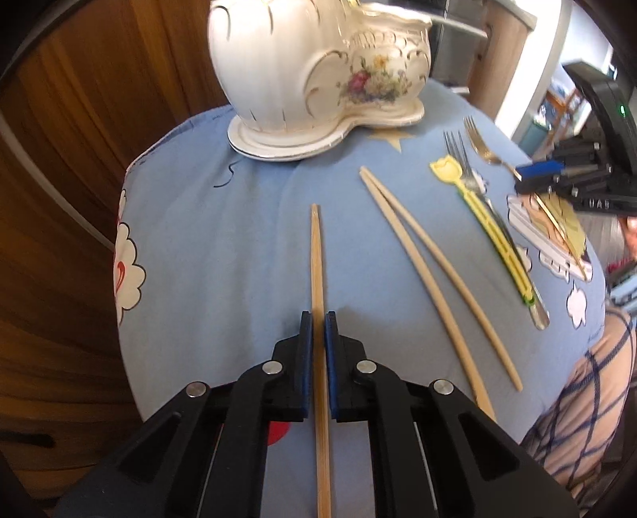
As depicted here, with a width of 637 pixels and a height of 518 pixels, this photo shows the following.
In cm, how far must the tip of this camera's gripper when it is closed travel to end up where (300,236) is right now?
5.4

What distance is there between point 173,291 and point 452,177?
22.2 cm

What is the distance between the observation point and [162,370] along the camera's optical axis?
0.112 meters

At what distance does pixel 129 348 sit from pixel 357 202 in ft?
0.599

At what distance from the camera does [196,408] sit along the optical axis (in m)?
0.056

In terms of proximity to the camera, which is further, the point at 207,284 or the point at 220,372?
the point at 207,284

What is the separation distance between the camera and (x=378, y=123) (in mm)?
178

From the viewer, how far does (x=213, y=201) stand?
0.161 meters

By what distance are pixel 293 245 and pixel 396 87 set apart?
0.467ft

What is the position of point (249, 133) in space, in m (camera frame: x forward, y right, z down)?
(0.164, -0.050, -0.097)

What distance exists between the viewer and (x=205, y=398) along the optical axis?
6.1 centimetres

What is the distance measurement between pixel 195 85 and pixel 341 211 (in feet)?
1.072

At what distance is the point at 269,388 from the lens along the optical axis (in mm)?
70

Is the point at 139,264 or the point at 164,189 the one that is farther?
the point at 164,189

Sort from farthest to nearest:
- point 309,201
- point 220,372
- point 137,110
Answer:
point 137,110 → point 309,201 → point 220,372

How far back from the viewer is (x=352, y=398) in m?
0.067

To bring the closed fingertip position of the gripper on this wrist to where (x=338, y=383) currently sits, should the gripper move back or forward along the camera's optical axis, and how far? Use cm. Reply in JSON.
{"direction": "back", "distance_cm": 5.7}

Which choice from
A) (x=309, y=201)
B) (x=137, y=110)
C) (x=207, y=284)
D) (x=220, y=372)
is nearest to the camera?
(x=220, y=372)

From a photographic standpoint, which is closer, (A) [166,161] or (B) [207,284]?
(B) [207,284]

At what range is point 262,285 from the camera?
136 mm

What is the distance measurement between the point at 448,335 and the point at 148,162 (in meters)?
0.276

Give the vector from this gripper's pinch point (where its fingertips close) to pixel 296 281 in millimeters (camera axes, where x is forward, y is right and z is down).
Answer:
(6, -10, -23)

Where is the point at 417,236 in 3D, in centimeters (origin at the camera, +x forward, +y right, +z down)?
(14.9, 6.6, -1.6)

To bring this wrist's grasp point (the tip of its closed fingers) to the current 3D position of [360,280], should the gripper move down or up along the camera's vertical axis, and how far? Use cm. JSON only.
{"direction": "up", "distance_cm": 2.4}

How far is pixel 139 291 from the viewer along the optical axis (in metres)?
0.133

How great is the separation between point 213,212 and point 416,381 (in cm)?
16.3

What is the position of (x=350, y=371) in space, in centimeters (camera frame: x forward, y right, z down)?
(7.8, 1.2, 3.8)
